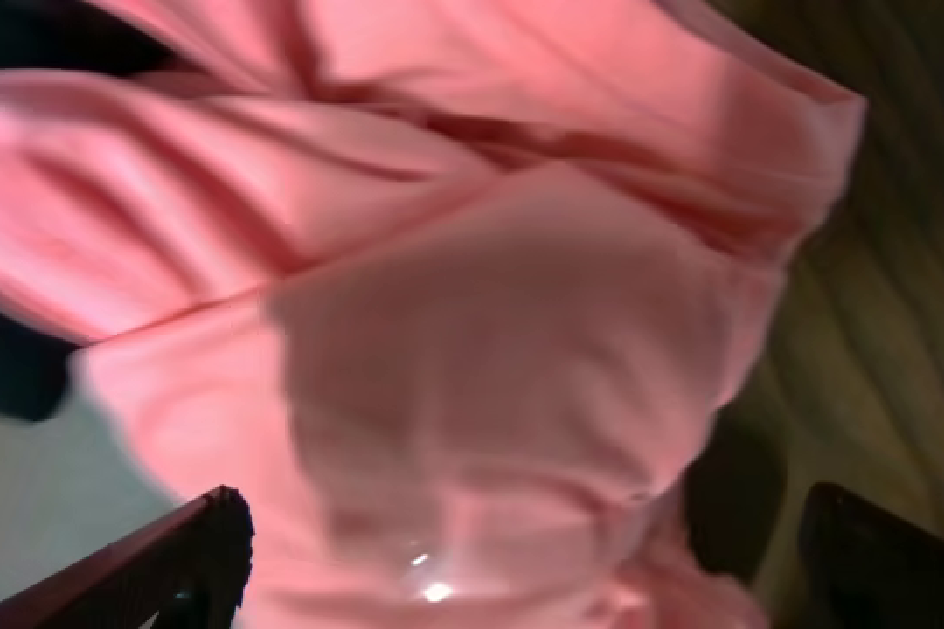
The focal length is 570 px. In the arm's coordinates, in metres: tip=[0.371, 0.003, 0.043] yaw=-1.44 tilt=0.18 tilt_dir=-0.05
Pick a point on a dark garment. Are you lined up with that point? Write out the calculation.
Dark garment: at (9, 34)
Going straight down, the gripper lands at: (506, 483)
Error right in the image ~ -0.082 m
Error up in the image ~ 0.076 m
Image right, in the arm's axes = (cos(yaw), sin(yaw)) = (cos(-1.44), sin(-1.44)) = (0.130, -0.991)
Image up, in the arm's axes = (-sin(yaw), cos(yaw)) = (0.991, 0.130)
Move = error right * image right + error up * image up = -0.082 * (0.130, -0.991) + 0.076 * (0.991, 0.130) = (0.065, 0.091) m
Goal = tip + move = (0.371, 0.003) + (0.065, 0.091) = (0.436, 0.094) m
Length of the move = sqrt(0.065**2 + 0.091**2) = 0.112 m
Lined up (within 0.02 m)? 0.112 >= 0.02, so no
